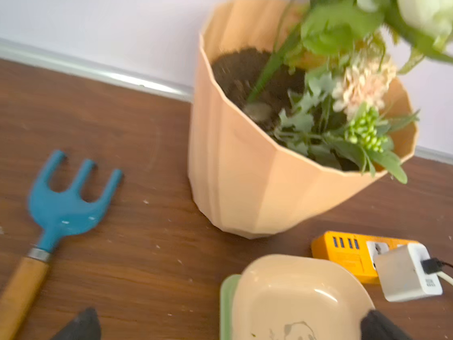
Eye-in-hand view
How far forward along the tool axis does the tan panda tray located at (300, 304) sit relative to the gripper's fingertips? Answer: About 12.6 cm.
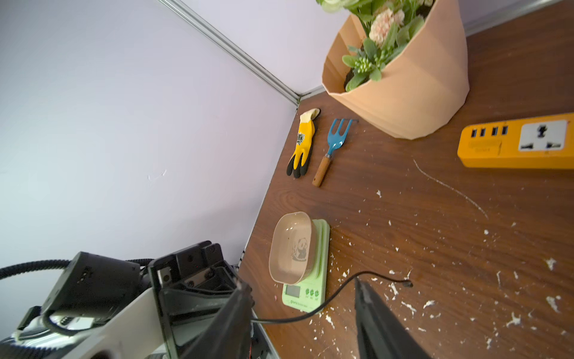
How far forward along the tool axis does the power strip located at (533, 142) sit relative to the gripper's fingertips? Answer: About 16.8 cm.
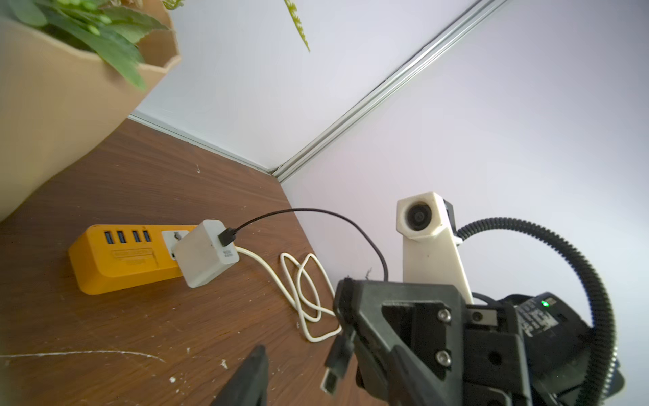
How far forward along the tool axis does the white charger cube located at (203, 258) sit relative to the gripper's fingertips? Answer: About 12.9 cm.
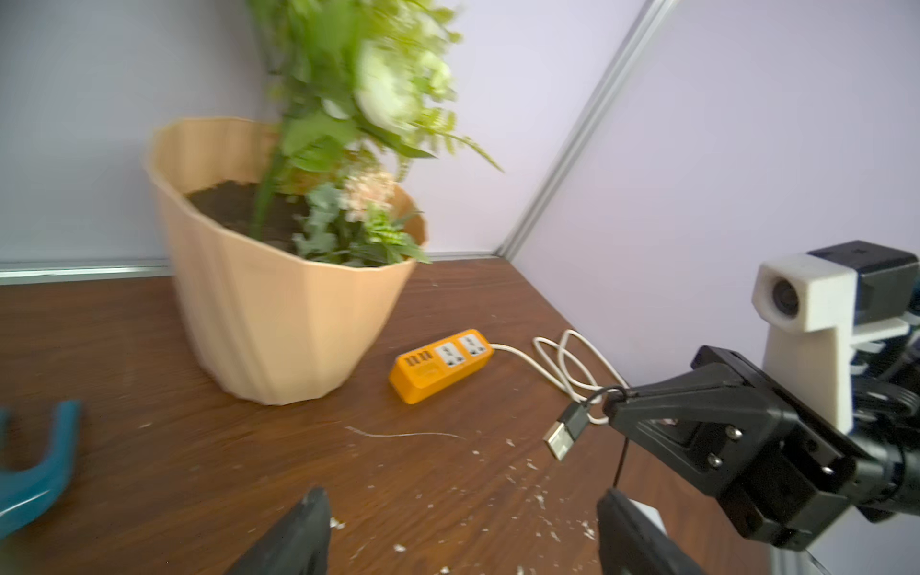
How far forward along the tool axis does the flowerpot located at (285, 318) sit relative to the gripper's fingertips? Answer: About 13.4 cm.
